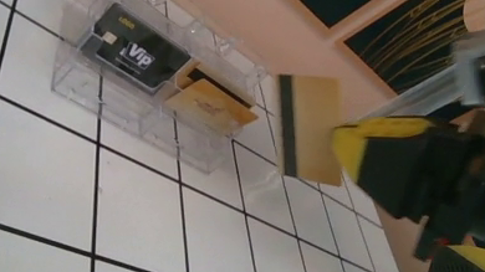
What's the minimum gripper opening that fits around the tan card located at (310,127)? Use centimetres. 3.8 centimetres
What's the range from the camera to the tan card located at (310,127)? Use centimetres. 36.8 centimetres
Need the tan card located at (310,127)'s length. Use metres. 0.080 metres
